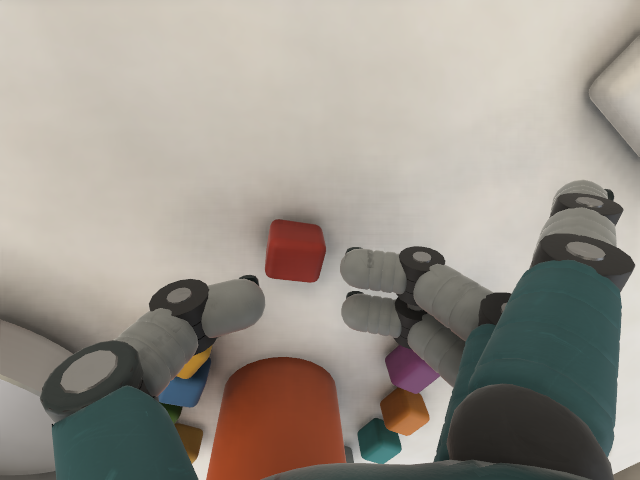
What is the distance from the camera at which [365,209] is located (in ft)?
0.51

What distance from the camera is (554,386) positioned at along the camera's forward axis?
44mm

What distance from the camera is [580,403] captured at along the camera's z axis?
0.139ft

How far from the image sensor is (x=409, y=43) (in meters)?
0.12

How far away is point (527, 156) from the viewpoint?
0.15 metres

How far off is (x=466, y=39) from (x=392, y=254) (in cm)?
8.8

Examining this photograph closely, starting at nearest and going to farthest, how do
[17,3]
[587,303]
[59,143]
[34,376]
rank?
[587,303] → [17,3] → [59,143] → [34,376]

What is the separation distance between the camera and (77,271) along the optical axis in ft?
0.53

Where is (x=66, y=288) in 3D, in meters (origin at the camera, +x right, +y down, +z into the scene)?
(-0.133, 0.026, 0.166)

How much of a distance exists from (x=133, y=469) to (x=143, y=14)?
5.36 inches

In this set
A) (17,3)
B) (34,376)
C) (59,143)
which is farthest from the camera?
(34,376)

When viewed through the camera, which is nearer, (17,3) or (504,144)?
(17,3)

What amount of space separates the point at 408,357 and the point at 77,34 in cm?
21.8

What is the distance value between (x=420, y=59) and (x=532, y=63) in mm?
47

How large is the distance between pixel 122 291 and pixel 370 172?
0.474ft

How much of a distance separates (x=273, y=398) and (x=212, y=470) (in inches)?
1.75

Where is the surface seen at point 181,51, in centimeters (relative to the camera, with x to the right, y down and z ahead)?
(-5.1, -7.0, 11.7)

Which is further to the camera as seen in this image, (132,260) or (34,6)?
(132,260)

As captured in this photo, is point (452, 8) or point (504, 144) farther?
point (504, 144)

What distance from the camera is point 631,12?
122mm

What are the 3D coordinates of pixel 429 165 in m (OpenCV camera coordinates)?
(0.051, -0.035, 0.147)

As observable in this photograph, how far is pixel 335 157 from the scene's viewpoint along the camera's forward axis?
0.14 metres

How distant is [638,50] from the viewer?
120mm
